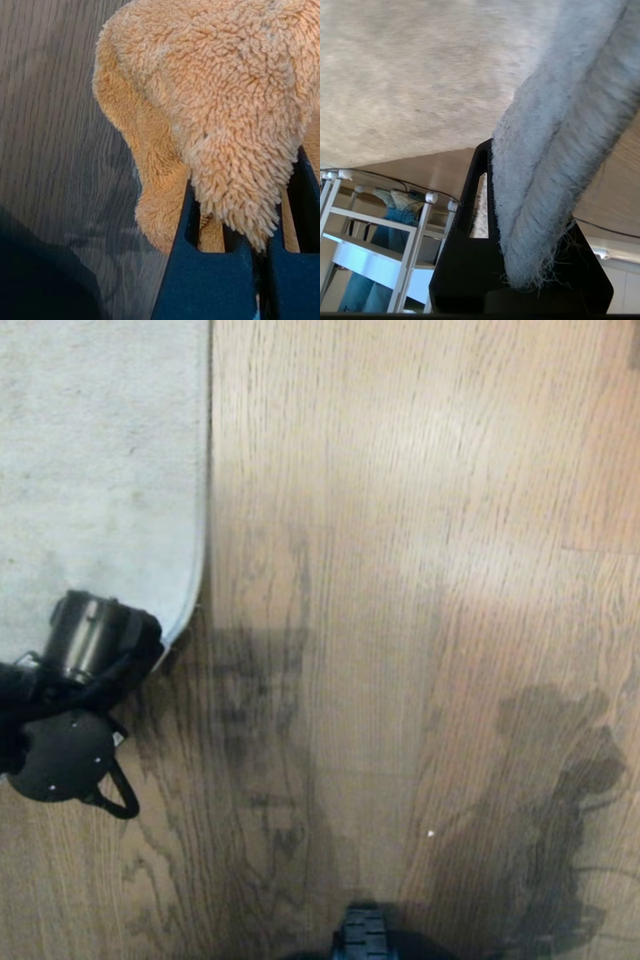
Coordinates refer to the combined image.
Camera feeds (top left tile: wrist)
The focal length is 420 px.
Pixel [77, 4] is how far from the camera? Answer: roughly 401 millimetres
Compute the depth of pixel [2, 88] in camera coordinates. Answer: roughly 465 millimetres
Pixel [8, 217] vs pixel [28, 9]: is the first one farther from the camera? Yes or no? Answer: yes
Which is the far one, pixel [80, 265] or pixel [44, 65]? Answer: pixel [80, 265]
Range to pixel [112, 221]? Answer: roughly 524 millimetres
